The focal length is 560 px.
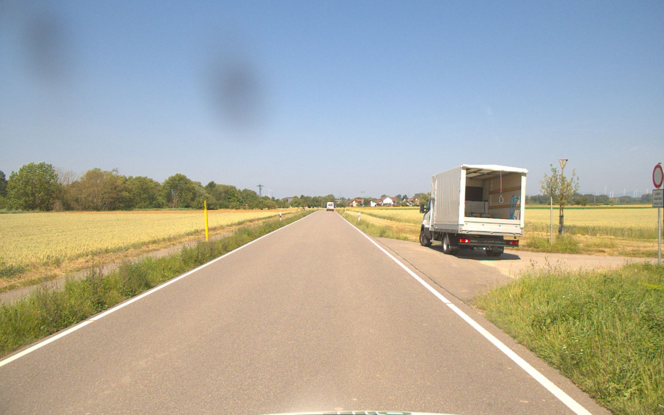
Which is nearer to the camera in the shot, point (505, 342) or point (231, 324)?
point (505, 342)

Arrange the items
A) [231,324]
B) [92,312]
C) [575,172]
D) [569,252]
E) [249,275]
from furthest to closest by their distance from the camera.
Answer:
[575,172] → [569,252] → [249,275] → [92,312] → [231,324]

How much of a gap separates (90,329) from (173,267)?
626 cm

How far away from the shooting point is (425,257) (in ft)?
56.2

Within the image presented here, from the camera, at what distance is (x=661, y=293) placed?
1007 cm

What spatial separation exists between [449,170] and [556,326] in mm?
13379

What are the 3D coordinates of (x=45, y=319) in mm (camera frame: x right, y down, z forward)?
(-3868, 1457, 7385)

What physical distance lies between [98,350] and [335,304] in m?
3.55

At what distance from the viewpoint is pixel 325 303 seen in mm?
8791

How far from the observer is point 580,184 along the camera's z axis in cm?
2956

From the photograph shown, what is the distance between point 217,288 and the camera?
1080cm

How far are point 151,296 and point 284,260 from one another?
235 inches

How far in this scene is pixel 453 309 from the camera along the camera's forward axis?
8.41 metres

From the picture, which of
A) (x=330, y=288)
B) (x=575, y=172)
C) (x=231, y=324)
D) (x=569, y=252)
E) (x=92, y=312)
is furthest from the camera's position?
(x=575, y=172)

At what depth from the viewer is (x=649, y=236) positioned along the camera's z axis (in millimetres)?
35952

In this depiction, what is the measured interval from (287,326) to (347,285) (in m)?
3.69

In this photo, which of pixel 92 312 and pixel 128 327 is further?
pixel 92 312

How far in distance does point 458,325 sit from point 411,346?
1.31m

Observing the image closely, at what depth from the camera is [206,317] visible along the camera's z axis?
25.8 feet

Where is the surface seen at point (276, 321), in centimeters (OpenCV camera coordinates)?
(-81, 149, 740)

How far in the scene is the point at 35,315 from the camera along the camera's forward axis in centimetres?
753

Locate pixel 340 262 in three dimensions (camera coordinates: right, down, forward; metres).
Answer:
(0.08, 1.49, 14.99)
